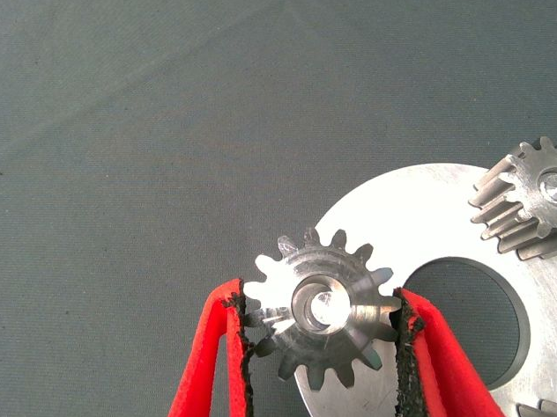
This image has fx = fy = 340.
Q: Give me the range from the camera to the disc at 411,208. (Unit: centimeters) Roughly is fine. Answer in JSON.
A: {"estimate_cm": 14}
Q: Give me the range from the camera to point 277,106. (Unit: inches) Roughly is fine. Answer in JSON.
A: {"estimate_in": 7}
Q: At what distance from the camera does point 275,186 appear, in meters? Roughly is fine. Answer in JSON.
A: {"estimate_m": 0.16}
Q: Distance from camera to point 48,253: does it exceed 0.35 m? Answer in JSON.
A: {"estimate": false}
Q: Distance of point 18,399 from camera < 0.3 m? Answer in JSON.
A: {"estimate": true}
